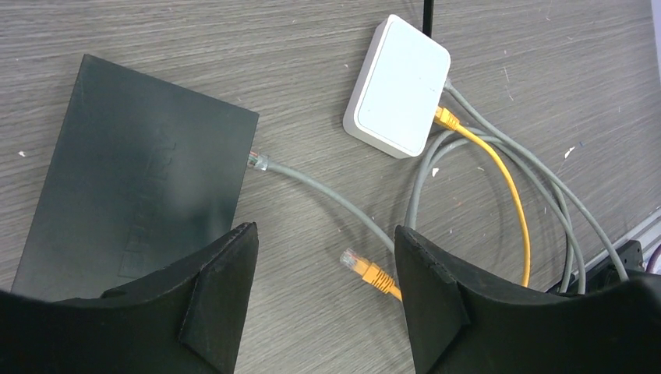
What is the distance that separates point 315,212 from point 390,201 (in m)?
0.074

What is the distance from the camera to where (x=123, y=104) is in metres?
0.188

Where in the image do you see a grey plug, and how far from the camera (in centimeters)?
[258, 163], 22.9 centimeters

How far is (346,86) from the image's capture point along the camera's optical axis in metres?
0.281

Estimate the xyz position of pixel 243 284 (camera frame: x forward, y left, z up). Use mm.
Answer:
(125, 32, -35)

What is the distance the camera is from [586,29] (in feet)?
1.467

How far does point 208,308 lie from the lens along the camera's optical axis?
89 mm

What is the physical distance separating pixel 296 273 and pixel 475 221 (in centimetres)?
20.2

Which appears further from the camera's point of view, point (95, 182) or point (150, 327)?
point (95, 182)

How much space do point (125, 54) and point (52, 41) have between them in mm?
36

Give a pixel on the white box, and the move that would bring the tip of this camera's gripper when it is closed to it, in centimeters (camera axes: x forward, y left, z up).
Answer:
(399, 86), offset (12.4, -5.9, 10.1)

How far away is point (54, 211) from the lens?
175mm

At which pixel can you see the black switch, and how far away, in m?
(133, 179), 0.191 m

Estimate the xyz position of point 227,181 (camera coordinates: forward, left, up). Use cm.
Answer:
(21.4, 6.6, 0.5)

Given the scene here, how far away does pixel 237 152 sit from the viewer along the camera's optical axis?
21.7 cm

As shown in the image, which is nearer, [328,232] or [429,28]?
[328,232]

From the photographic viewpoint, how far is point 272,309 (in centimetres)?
25.4

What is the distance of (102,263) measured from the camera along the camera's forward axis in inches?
7.26

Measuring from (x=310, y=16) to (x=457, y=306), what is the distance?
10.05 inches

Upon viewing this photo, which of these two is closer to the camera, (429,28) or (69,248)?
(69,248)
